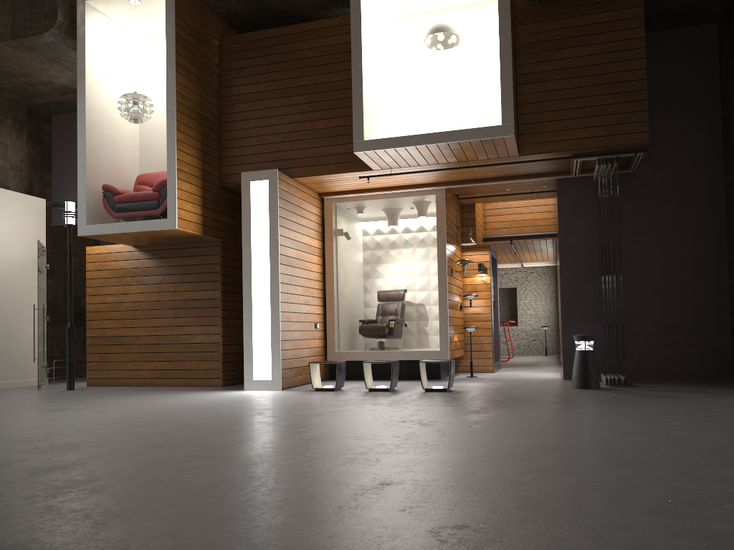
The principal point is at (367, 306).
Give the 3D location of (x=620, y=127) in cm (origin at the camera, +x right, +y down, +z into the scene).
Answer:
(321, -227, 804)

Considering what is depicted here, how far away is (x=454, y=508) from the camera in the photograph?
2760 millimetres

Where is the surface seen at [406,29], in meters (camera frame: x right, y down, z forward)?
(0.60, -4.25, 9.71)

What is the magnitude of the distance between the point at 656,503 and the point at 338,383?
5.96m

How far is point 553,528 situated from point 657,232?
7813 mm

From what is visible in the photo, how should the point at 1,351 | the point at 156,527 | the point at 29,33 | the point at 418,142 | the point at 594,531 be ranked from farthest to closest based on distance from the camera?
the point at 1,351 → the point at 29,33 → the point at 418,142 → the point at 156,527 → the point at 594,531

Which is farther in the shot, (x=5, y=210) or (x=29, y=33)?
(x=5, y=210)

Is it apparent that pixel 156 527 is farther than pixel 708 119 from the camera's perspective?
No

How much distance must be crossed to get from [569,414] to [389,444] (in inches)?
83.5

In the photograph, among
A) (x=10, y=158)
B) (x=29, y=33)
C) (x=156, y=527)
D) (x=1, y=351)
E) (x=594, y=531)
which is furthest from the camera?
(x=10, y=158)

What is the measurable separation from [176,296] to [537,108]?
591cm

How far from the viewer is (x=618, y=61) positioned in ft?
26.5

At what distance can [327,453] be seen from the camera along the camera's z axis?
4073 mm

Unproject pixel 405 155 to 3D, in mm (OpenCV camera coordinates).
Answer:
(497, -1968, 8230)

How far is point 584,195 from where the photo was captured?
9485 mm

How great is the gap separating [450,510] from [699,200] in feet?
26.4

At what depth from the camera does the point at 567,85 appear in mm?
8250

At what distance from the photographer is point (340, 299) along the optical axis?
1072 cm

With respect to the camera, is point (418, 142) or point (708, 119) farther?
point (708, 119)

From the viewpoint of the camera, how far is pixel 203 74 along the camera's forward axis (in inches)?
366

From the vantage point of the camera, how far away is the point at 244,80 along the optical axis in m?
9.60

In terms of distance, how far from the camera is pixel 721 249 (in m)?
8.94

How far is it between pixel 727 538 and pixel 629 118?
687 centimetres
